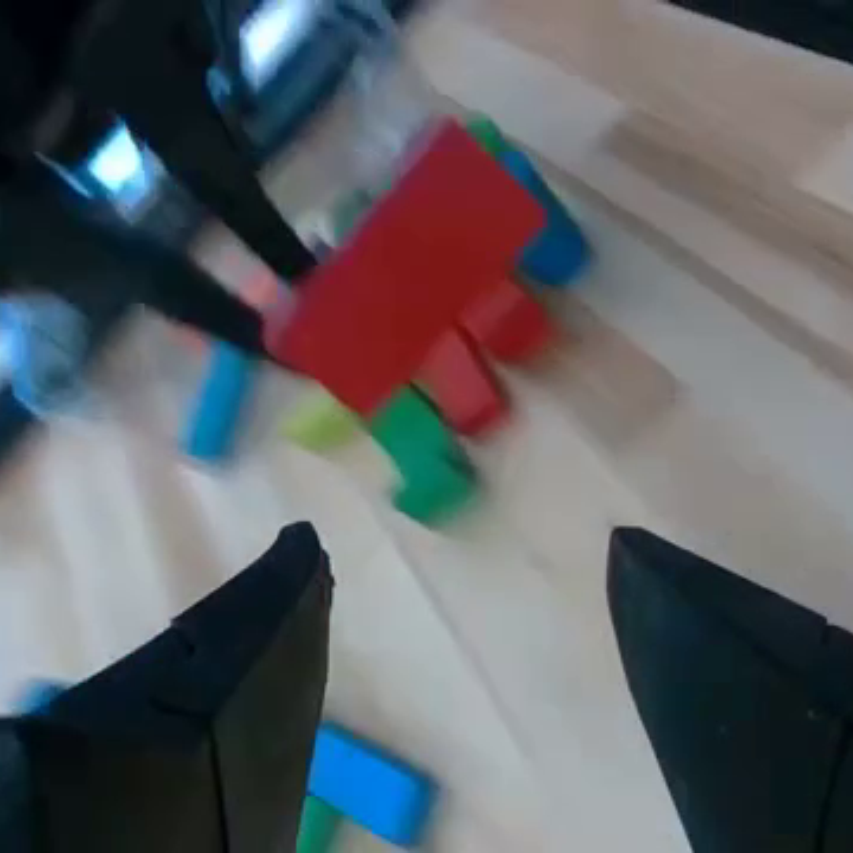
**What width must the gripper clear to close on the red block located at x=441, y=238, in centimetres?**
3.0 cm

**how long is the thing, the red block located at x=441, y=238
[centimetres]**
6.1 cm

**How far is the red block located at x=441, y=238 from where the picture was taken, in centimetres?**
16.6 cm

